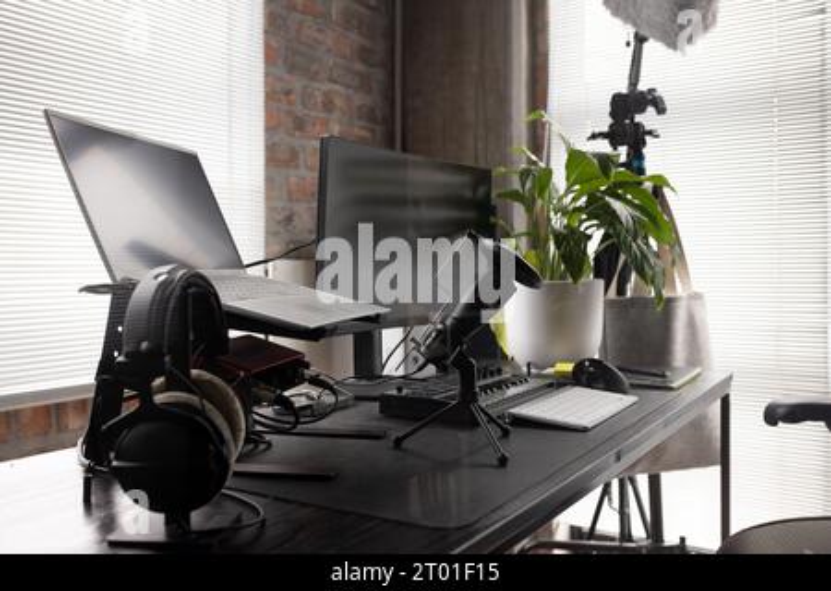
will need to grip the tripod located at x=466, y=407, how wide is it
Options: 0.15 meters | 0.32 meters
0.15 meters
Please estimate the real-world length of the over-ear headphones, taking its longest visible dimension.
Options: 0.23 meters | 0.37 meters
0.23 meters
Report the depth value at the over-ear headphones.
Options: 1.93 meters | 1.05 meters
1.05 meters
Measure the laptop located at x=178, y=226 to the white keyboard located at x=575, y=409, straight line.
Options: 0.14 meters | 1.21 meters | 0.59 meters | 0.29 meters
0.59 meters
